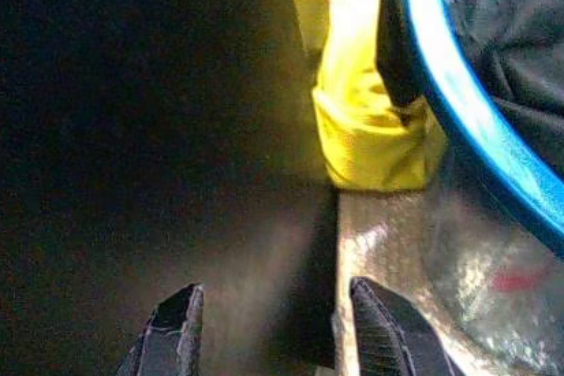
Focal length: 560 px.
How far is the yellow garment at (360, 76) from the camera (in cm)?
49.4
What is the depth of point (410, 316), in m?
0.09
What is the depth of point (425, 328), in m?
0.09
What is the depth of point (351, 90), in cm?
45.2
